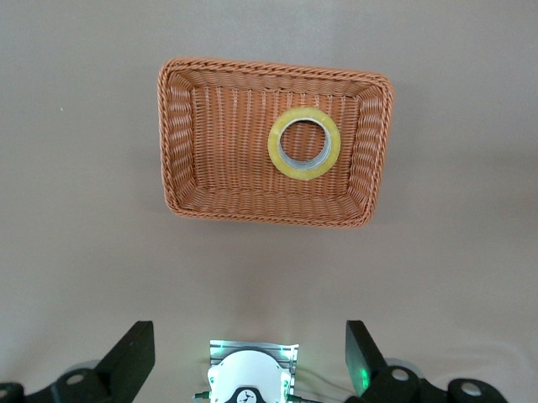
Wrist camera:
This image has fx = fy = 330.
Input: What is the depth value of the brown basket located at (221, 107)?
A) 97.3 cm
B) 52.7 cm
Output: B) 52.7 cm
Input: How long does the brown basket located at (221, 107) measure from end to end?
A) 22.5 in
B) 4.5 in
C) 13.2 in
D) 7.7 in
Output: C) 13.2 in
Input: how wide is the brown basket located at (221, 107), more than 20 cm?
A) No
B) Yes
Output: B) Yes
